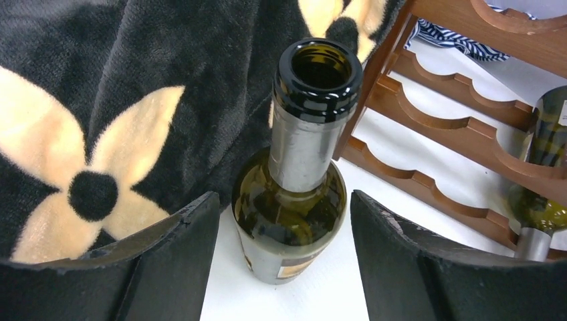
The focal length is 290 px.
To drag the wine rack located at (530, 39) toward the middle of the image, which side of it do you hold, right or left?
Left
For a narrow frame that holds only half the photo, right or left, which half should go in so the part of the wine rack located at (530, 39) is excluded?
Left
